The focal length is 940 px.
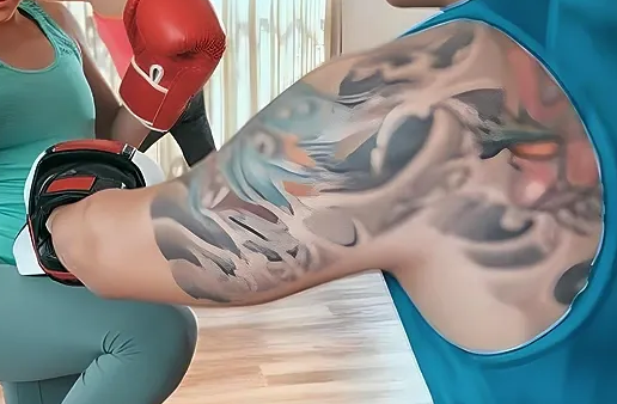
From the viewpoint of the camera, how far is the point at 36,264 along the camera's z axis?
3.02 ft

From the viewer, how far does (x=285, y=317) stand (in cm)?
312

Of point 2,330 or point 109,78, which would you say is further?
point 109,78

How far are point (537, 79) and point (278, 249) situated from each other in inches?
8.1

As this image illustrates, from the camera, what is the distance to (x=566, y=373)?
24.1 inches

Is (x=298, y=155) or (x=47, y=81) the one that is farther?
(x=47, y=81)

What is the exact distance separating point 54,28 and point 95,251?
2.90 ft

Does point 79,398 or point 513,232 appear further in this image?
point 79,398

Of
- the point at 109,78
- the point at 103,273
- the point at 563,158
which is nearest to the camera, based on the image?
the point at 563,158

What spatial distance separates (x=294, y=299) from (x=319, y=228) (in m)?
2.65

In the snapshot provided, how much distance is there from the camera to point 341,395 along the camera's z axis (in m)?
2.62

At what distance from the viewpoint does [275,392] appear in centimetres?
262

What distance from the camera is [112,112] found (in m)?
1.67

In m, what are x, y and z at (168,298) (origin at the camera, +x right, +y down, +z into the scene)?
(-0.11, 0.07, 0.72)

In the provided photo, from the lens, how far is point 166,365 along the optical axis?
1.34 metres

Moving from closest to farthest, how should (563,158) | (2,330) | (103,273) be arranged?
(563,158) → (103,273) → (2,330)

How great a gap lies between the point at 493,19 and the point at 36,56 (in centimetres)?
103

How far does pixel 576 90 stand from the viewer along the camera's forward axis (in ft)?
1.89

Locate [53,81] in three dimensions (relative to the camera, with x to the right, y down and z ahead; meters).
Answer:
(-0.40, -0.19, 1.44)

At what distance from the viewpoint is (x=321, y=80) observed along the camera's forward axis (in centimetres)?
63

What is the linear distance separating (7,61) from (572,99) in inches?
41.4

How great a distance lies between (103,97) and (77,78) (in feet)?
0.67

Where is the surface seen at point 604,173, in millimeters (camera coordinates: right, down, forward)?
(174, -18, 581)
